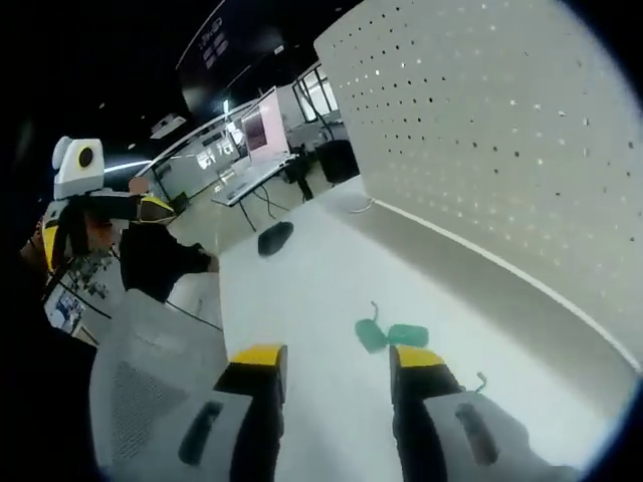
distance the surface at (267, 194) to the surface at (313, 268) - 133.1 inches.
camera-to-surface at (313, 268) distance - 13.8 inches.
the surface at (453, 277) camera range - 9.5 inches.
